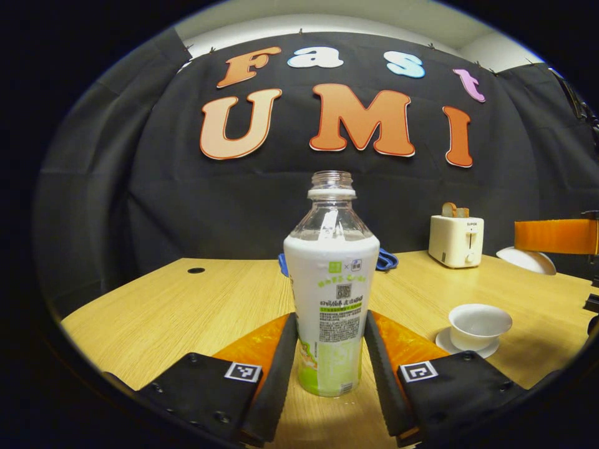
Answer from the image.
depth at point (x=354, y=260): 9 cm
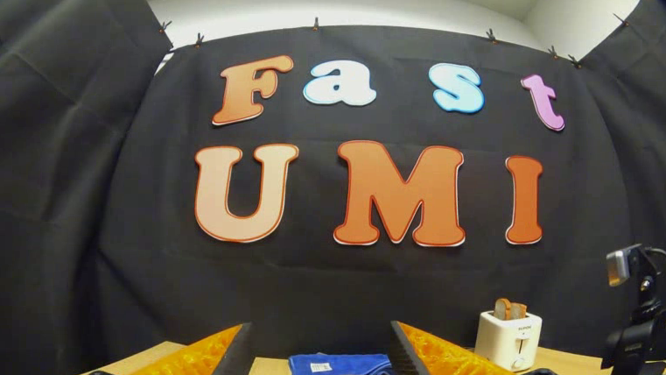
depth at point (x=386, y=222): 70 cm
